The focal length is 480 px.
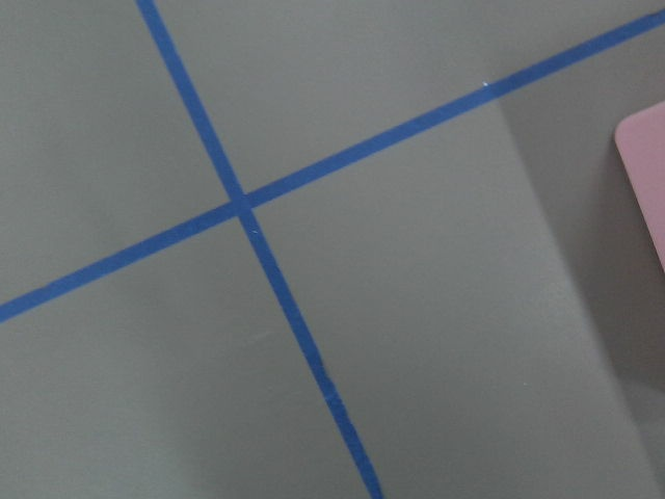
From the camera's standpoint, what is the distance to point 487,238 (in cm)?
33.0

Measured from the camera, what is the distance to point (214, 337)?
32.2 centimetres

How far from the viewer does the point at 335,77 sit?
316mm

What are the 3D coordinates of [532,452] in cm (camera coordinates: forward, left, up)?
(34.2, -14.2, -14.3)

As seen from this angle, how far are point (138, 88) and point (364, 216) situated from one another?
0.167 m

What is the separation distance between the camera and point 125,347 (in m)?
0.319

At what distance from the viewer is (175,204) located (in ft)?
1.034

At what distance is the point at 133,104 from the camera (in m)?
0.309

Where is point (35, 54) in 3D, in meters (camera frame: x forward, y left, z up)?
(0.303, 0.187, 0.124)

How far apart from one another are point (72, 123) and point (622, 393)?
418 mm

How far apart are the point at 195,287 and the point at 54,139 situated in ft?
0.425

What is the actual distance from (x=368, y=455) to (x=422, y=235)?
157mm

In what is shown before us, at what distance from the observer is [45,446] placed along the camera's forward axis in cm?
31.9

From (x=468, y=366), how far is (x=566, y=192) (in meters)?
0.138

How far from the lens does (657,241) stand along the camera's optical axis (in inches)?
13.21

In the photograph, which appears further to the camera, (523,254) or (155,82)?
(523,254)

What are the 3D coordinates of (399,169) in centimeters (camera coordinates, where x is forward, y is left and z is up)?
(32.3, -4.5, 5.5)

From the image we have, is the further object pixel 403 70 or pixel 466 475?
pixel 466 475

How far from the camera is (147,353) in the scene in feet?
1.050

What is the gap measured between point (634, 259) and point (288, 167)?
24.9 centimetres

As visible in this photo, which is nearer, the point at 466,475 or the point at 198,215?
the point at 198,215
